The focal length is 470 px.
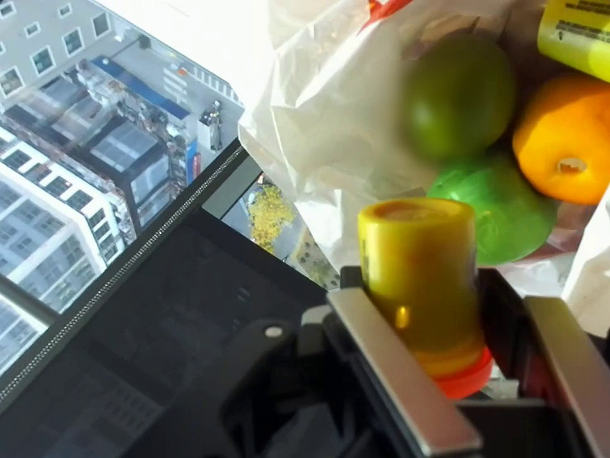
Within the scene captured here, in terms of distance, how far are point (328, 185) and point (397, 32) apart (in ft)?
0.326

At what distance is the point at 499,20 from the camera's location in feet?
0.807

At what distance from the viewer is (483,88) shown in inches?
9.41

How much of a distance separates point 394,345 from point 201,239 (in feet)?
3.229

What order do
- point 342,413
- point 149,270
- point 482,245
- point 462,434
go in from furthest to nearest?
point 149,270
point 482,245
point 342,413
point 462,434

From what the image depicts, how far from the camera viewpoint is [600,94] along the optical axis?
0.212 m

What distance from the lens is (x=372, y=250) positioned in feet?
0.449

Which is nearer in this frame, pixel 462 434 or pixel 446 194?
pixel 462 434

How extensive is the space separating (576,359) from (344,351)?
51 mm

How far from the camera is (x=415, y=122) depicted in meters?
0.261

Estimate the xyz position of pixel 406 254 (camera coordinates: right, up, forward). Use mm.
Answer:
(29, -7, 130)

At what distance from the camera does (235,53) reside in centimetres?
39.2

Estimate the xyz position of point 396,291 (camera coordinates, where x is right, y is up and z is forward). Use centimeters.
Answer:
(2.7, -1.8, 13.4)

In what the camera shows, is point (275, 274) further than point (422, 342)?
Yes

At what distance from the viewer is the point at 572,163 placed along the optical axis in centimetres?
23.3

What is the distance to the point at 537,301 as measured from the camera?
0.438 feet

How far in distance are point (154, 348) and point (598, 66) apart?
0.923 meters
